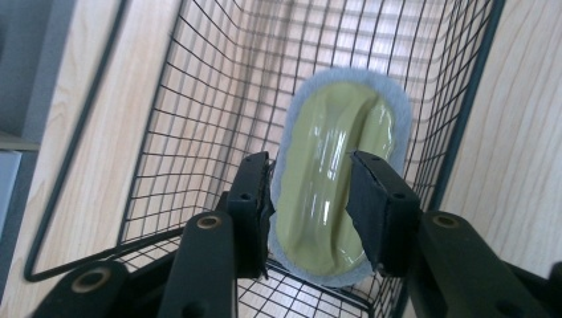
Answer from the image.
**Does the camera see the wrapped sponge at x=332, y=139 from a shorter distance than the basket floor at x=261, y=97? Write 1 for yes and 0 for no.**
1

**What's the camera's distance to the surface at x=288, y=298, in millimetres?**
212 millimetres

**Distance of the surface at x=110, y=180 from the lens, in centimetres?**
27.2 centimetres

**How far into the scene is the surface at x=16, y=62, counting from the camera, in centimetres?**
131.5 centimetres

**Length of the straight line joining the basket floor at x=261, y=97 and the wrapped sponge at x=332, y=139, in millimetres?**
80 millimetres

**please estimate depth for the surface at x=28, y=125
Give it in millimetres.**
1278 millimetres

